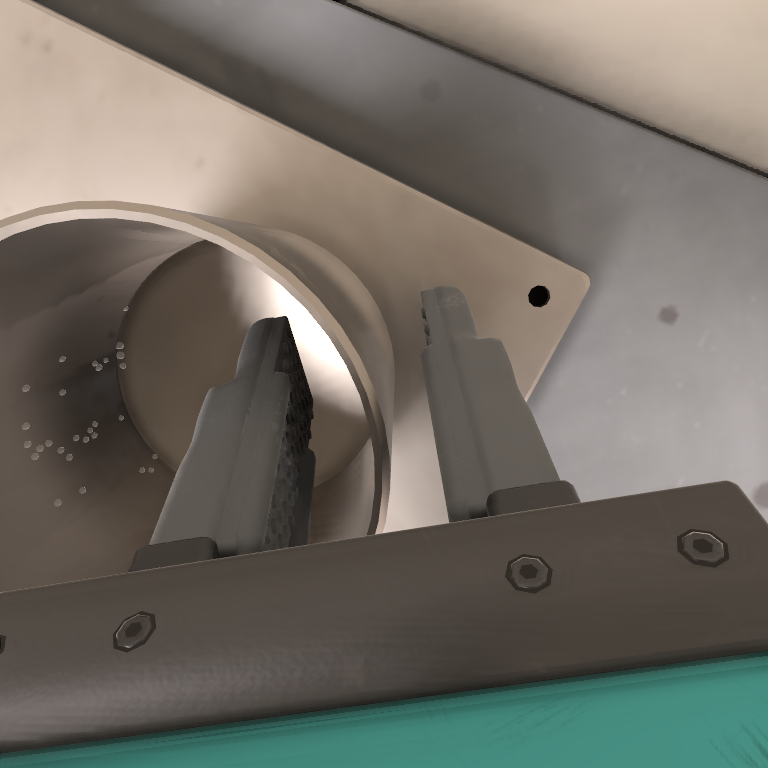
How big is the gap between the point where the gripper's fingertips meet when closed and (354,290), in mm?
20

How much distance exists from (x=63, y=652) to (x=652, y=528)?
0.214ft

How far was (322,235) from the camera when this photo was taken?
0.200m

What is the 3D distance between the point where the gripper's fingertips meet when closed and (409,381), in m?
0.060

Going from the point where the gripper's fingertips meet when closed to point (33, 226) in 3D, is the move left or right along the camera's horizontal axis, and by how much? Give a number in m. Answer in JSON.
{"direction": "left", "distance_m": 0.058}

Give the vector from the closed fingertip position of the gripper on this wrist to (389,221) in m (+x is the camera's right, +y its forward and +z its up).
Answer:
(0.007, 0.045, 0.047)

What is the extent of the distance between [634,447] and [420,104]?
16.8 cm

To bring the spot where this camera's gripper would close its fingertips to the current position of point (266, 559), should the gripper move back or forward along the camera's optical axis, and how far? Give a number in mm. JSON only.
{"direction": "back", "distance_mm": 85}

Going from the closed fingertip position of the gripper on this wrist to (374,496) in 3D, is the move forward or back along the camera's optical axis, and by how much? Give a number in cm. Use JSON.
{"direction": "back", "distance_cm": 4.0}

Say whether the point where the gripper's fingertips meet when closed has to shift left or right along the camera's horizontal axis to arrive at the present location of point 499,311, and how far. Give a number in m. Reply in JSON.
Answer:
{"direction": "right", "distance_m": 0.046}

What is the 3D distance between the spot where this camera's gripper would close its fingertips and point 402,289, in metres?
0.057

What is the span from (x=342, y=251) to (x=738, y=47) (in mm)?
125

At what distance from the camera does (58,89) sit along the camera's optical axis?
19.1cm

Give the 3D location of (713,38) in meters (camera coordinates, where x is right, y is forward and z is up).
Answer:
(0.086, 0.149, 0.090)

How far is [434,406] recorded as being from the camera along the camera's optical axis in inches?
4.12

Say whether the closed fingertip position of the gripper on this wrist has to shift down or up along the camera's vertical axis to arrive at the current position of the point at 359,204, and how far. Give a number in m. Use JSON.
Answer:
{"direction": "up", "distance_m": 0.052}

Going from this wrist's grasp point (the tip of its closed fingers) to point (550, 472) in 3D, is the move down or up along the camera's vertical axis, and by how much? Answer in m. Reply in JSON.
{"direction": "down", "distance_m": 0.023}

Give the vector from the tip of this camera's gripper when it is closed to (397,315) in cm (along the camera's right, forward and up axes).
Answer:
(1.0, 5.2, 1.5)

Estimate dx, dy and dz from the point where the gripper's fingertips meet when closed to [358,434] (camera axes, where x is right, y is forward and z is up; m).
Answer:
(-0.004, 0.059, -0.028)

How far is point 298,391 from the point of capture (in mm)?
143
